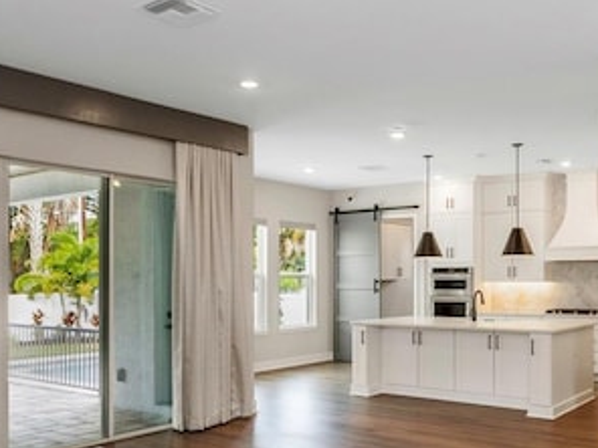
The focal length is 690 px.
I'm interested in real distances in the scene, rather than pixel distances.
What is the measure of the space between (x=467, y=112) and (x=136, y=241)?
9.88 feet

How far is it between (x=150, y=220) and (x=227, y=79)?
1630 mm

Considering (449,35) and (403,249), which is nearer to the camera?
(449,35)

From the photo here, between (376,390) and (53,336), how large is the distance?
3.45 meters

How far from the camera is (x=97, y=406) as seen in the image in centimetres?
573

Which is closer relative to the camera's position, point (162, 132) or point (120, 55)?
point (120, 55)

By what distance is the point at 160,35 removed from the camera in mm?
4210

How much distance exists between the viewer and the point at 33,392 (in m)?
5.31

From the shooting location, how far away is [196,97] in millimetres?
5678

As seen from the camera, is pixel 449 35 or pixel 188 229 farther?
pixel 188 229

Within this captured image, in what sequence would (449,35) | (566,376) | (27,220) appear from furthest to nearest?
(566,376), (27,220), (449,35)

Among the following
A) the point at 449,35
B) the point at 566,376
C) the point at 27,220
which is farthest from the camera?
the point at 566,376

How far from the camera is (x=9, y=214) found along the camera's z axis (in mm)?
5201

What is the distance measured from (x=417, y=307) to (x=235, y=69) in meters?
5.85

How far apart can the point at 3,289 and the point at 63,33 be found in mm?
1946

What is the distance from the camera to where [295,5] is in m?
3.62

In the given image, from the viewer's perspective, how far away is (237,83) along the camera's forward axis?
17.0 feet

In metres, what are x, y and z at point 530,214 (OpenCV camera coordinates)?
(3.11, -0.12, 8.87)

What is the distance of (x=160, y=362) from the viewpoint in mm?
6160

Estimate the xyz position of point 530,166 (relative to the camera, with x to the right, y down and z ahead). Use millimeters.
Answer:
(2922, -725, 8363)

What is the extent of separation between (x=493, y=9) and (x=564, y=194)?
19.6 ft

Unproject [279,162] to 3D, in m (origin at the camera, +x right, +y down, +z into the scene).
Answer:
(-0.20, -0.74, 8.43)

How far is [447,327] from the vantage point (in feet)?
22.6
